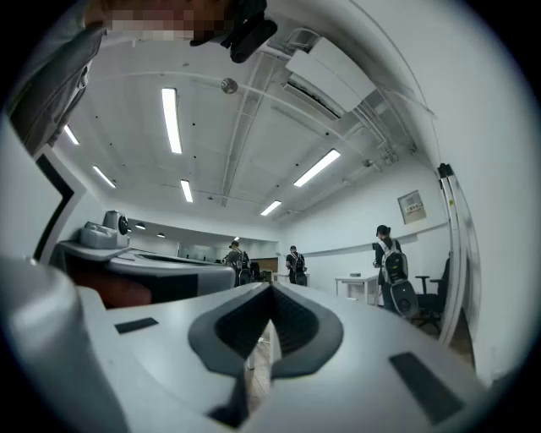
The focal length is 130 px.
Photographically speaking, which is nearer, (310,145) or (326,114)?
(326,114)

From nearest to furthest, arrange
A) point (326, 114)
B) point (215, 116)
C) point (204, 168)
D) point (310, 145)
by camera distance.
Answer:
point (326, 114) → point (215, 116) → point (310, 145) → point (204, 168)

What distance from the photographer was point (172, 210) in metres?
4.139

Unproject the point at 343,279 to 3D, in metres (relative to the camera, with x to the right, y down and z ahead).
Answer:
(1.522, 1.288, 2.381)

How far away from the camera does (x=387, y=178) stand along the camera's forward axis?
86.02 inches

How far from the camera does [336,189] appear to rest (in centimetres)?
341.6

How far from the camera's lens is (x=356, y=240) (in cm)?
276.8

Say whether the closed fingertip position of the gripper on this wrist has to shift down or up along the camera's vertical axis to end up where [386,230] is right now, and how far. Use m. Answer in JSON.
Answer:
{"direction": "down", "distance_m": 0.110}

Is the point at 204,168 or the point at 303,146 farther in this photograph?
the point at 204,168

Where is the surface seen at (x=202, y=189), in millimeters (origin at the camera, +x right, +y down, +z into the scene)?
(-2537, -1071, 4213)

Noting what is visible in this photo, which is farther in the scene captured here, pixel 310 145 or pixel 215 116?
pixel 310 145

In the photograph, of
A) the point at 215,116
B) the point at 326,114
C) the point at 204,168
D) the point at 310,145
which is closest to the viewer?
the point at 326,114

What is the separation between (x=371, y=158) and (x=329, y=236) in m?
2.302

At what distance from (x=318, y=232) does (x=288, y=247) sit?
169.0cm

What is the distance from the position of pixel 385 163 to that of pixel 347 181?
3.300 feet

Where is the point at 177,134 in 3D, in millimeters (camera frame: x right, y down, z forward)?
(-1485, -1317, 1491)

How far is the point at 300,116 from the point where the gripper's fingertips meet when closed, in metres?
2.623

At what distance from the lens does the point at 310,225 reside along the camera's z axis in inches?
169.46

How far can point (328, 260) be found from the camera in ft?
11.404

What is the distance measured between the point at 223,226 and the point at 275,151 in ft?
11.680

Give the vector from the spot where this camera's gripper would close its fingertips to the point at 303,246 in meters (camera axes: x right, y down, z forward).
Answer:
(1.127, 0.918, 4.330)

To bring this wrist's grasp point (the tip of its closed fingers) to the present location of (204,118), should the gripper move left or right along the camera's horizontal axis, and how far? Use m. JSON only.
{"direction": "left", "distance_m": 1.347}

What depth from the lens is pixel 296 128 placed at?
6.918 ft

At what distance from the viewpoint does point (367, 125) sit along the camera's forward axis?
59.27 inches

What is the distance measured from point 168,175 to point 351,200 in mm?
5558

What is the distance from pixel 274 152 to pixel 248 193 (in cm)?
192.4

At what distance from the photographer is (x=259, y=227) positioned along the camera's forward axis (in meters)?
5.603
